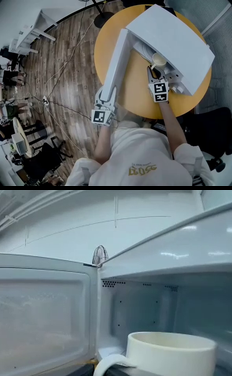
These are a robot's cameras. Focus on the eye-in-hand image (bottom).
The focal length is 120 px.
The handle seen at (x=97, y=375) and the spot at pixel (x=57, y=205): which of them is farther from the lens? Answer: spot at pixel (x=57, y=205)
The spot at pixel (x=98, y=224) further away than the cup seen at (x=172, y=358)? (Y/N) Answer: Y
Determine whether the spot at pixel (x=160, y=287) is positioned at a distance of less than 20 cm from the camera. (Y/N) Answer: N
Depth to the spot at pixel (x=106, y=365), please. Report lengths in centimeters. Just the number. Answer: 8.5
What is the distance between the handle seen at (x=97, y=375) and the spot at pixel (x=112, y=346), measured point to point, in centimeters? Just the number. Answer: 21.5
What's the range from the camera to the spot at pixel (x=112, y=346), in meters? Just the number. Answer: 0.279
